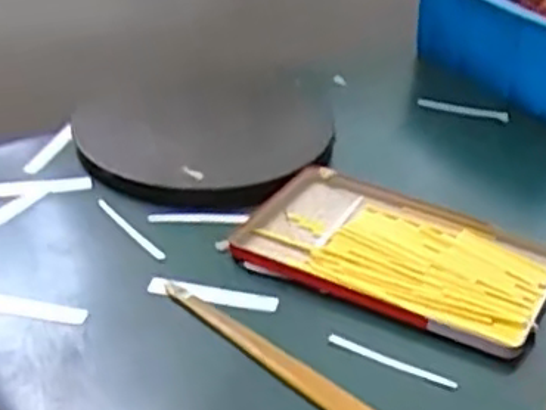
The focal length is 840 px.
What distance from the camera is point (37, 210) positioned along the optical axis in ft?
1.896

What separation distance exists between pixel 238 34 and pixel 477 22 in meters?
0.498

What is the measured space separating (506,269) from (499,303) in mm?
37

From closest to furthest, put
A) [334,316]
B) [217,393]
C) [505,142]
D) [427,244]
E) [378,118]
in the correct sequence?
[217,393], [334,316], [427,244], [505,142], [378,118]

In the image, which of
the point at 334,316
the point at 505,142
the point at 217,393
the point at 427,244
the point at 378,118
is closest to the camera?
the point at 217,393

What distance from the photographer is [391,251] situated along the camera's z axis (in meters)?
0.551

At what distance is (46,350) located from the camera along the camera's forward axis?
0.477m

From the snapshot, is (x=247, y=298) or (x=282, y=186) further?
(x=282, y=186)

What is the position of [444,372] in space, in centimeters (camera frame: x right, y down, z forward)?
(9.7, 9.5, 46.1)

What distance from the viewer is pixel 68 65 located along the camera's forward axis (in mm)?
1189

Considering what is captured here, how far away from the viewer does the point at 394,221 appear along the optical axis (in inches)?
22.86

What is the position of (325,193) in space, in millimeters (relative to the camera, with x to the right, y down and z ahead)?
(38, -8, 602)

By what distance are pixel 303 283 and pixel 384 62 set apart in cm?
35.9

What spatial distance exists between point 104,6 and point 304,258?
2.118 ft

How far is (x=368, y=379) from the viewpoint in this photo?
1.524 feet

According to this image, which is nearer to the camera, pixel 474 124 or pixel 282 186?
pixel 282 186

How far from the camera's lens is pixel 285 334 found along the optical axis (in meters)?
0.491

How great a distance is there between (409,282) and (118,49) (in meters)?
0.729

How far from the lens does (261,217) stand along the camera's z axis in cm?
57.4

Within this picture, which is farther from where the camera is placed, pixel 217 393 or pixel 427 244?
pixel 427 244

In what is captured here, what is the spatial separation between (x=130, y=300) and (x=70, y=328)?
1.46 inches

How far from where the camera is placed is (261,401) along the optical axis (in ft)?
1.430

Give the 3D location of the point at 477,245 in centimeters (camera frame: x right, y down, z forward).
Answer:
(13.8, 2.7, 55.6)
